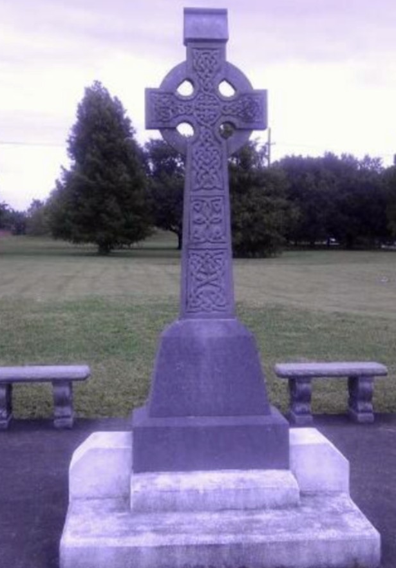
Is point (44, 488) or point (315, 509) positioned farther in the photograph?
point (44, 488)

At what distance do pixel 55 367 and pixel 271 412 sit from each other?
3376 mm

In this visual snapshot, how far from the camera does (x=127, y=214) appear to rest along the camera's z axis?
163 feet

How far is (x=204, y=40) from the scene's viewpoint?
487 centimetres

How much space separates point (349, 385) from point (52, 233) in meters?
46.5

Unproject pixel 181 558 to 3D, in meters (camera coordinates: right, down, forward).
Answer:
(-0.09, 1.57, 4.18)

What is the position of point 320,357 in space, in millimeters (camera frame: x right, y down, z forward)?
(1946, 1166, 11517)

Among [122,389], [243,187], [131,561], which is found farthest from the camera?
[243,187]

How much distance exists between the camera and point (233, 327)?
4.91 metres

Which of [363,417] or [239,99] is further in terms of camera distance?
[363,417]

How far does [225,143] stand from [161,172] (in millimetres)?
52088

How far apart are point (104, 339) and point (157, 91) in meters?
8.45

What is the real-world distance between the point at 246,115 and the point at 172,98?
0.52 m

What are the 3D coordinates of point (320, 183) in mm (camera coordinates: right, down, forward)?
(10192, -8346, 60372)

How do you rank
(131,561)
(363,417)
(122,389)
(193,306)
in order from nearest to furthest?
1. (131,561)
2. (193,306)
3. (363,417)
4. (122,389)

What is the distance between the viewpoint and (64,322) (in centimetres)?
1438

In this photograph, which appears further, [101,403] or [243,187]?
[243,187]

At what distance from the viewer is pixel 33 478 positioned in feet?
19.4

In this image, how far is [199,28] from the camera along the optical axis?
487cm

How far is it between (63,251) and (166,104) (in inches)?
2016

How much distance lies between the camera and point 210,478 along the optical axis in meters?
4.64

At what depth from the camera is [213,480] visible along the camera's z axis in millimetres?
4622

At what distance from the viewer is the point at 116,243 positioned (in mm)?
50294
